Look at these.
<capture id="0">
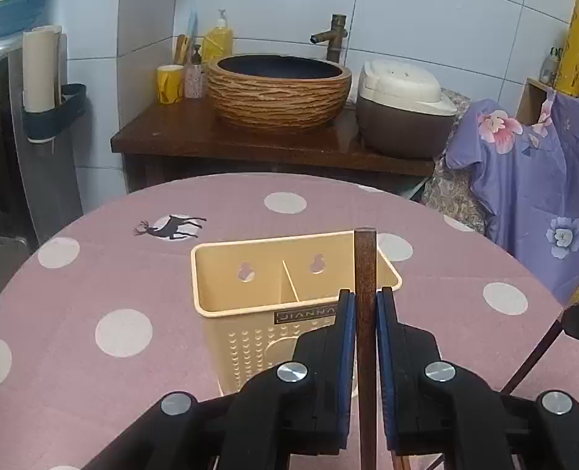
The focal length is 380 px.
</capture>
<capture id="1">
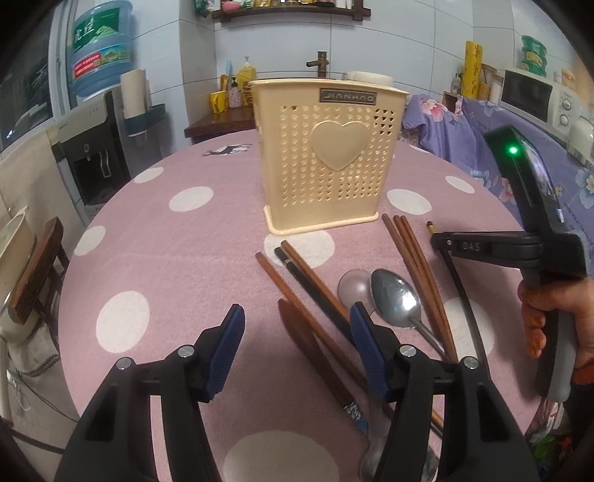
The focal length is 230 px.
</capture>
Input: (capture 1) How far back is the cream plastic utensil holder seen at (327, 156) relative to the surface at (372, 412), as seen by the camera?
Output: roughly 7.4cm
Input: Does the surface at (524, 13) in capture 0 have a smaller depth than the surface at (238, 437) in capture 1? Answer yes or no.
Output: no
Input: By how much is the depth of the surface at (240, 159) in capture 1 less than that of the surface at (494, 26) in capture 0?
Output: 60.5cm
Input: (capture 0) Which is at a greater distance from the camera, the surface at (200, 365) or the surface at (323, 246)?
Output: the surface at (200, 365)
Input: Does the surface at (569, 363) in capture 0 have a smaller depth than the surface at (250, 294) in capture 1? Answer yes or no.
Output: no
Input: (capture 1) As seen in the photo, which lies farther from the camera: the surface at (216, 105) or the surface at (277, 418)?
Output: the surface at (216, 105)
